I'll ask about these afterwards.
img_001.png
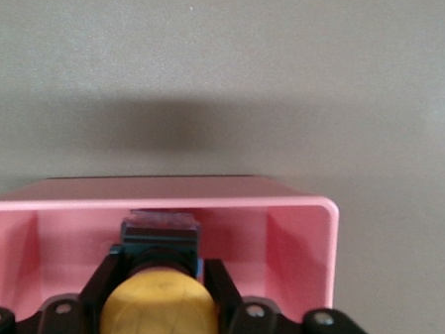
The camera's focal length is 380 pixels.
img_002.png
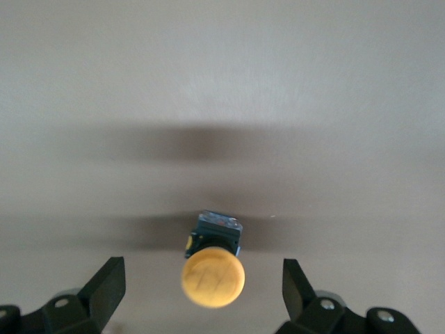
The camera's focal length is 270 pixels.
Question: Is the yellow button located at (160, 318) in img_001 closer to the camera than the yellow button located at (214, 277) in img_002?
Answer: yes

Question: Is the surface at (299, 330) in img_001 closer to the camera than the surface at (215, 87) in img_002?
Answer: yes

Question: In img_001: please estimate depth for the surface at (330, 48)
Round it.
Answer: 8in

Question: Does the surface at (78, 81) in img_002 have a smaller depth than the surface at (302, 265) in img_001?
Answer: no

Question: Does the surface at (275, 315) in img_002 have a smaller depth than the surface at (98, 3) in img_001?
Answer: no

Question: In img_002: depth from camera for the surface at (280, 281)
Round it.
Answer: 10in

